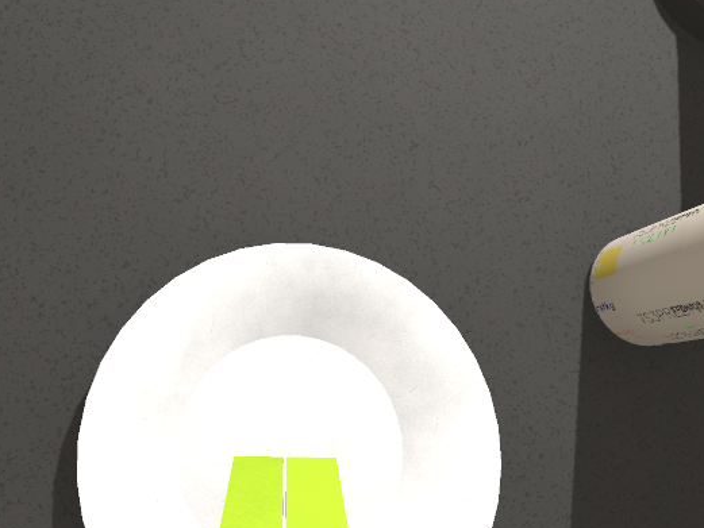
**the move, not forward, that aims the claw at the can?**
152 mm right, then 34 mm up

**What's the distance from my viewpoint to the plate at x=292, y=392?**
290 mm

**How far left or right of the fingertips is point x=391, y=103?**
49 mm right

